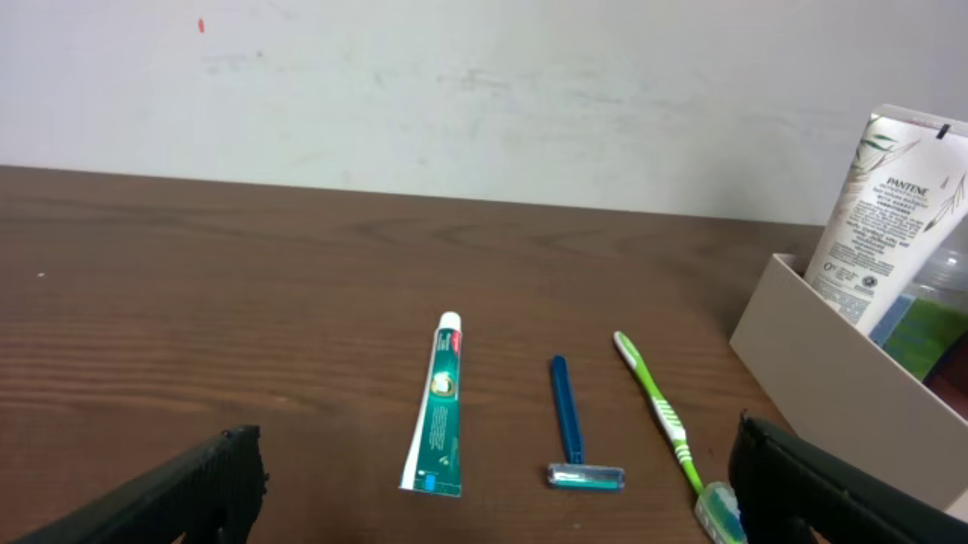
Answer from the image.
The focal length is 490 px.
Give me the range from the camera to the tube at <902, 206>. (Unit: inches)
Answer:
11.7
What planar nudge makes the fingers point straight at the green toothbrush at <717, 508> (inches)? Count right and down as positive.
Answer:
(+4.9, +6.2)
How far left or right of the fingertips is the tube at <902, 206> (inches)? Positive means right.
Answer:
+10.0
Please tell me the depth of the green toothbrush at <717, 508> as seen from the camera. (Unit: inches)
Answer:
10.4
